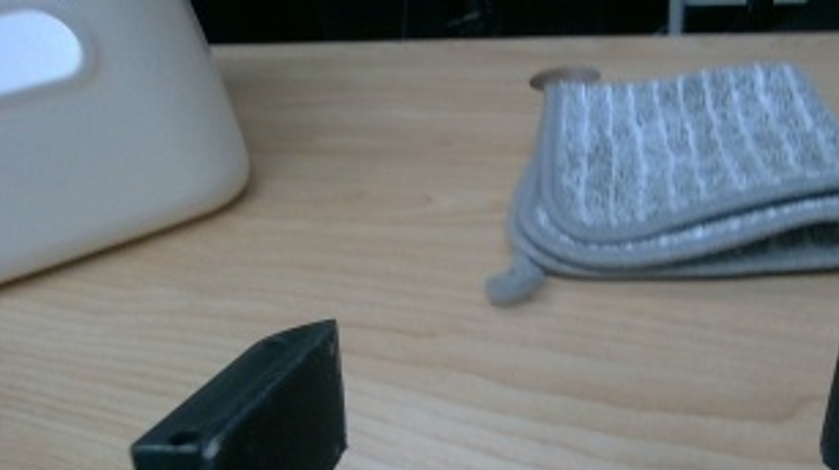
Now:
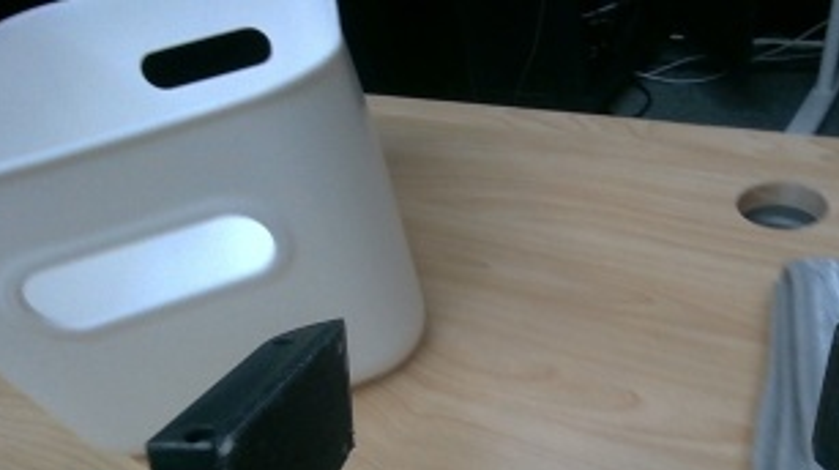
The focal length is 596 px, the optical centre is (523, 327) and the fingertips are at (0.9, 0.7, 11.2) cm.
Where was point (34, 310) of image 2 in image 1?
out of view
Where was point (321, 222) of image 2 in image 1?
[123, 30]
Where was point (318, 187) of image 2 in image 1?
out of view
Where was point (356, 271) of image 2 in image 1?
[166, 89]
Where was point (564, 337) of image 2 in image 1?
[375, 173]
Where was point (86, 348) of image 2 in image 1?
out of view
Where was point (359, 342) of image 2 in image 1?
[181, 166]
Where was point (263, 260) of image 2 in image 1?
[71, 67]
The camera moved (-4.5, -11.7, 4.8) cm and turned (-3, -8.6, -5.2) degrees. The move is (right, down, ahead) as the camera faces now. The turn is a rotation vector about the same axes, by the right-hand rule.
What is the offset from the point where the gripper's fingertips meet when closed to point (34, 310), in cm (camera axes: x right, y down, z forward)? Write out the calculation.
In image 1: out of view, so can't triangulate
Depth by eye ~ 20.9 cm
Right of the camera ~ -17.4 cm
Down from the camera ~ -0.6 cm
From the fingertips = (right, down, depth) - fingertips = (-17.4, -0.6, 20.9) - (0.9, 0.7, 11.2) = (-18.3, -1.3, 9.7) cm
Would closing now pinch that exact spot? no
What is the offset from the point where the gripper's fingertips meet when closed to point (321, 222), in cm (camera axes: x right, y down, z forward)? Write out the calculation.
In image 1: (123, 30)
Lens distortion: small
With the camera's turn undone = (123, 30) rotated by (3, 8.6, 5.2) degrees = (260, -14)
Parallax in y = -14 - 222 = -236 px
Pixels from centre = -14 - 327 = -341 px
Depth = (focal length * move down - pixels from centre * move ahead) / parallax = (596 * (-11.7) - (-341) * 4.8) / (-236) = (-6973.2 - (-1636.8)) / (-236) = -5336.4 / (-236) = 22.6 cm
Right of the camera = (x - centre x) * depth / focal length = (321 - 523) * 22.6 / 596 = -7.7 cm
Down from the camera = (y - centre y) * depth / focal length = (222 - 327) * 22.6 / 596 = -4.0 cm
From the fingertips = (right, down, depth) - fingertips = (-7.7, -4.0, 22.6) - (0.9, 0.7, 11.2) = (-8.6, -4.7, 11.4) cm
Would closing now pinch that exact spot? no
